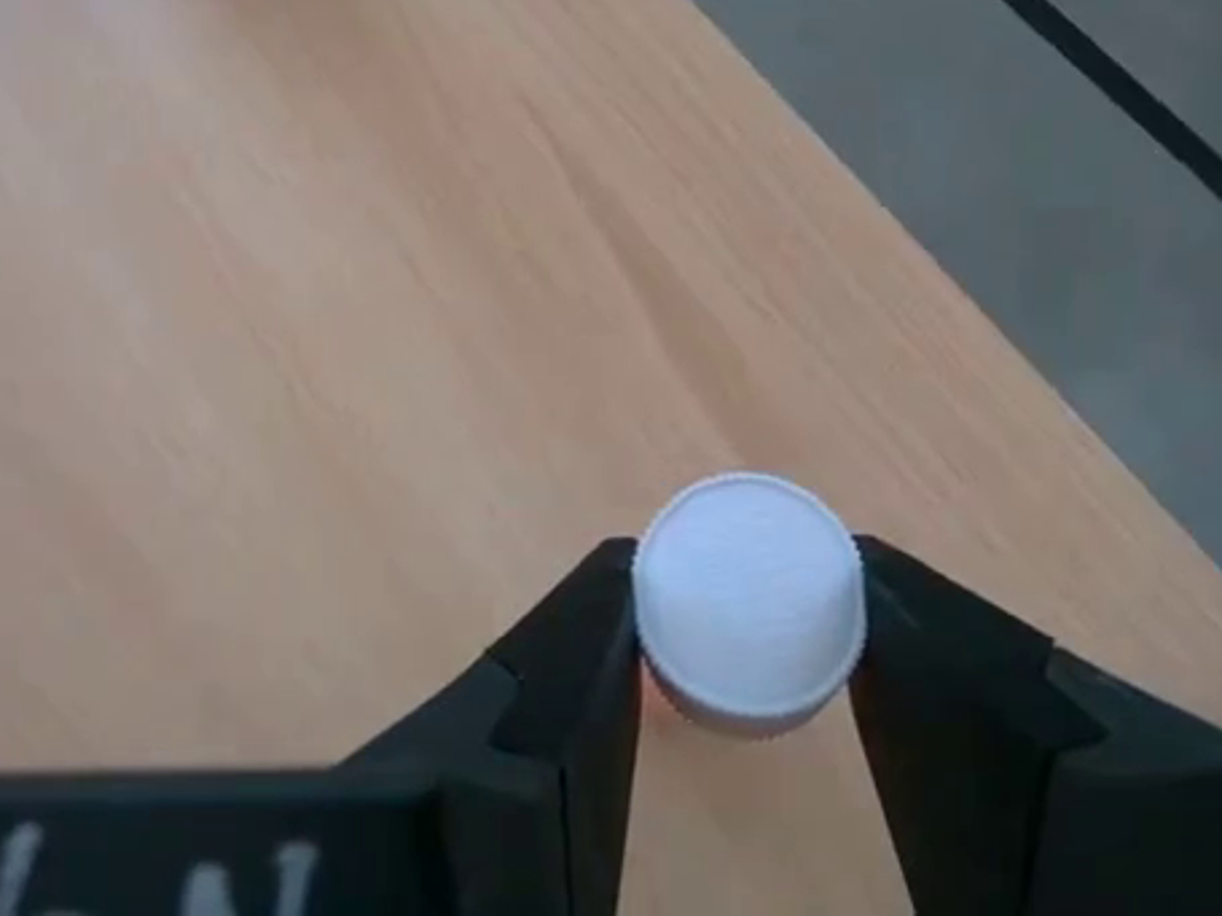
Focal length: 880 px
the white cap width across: 1.0 in
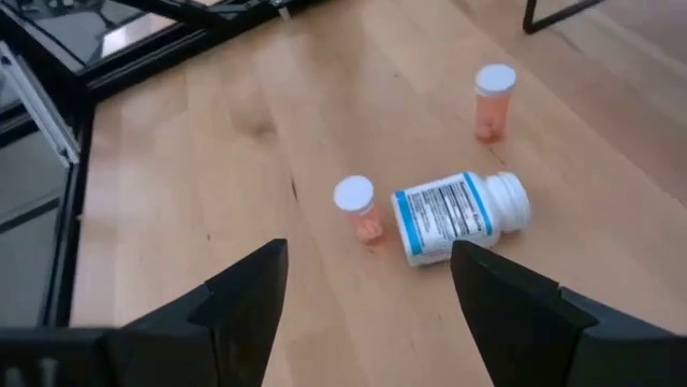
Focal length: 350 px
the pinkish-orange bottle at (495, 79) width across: 0.9 in
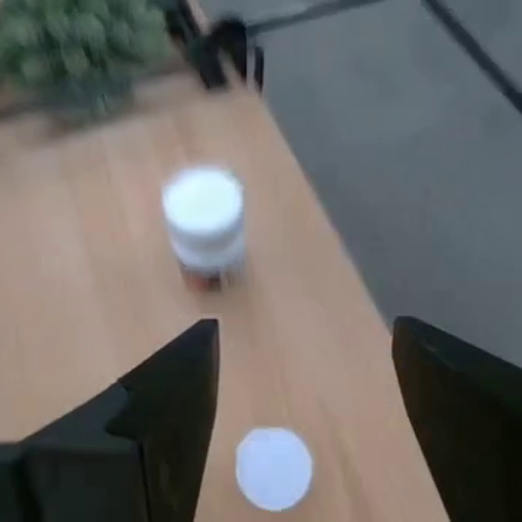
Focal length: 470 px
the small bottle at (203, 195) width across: 1.2 in
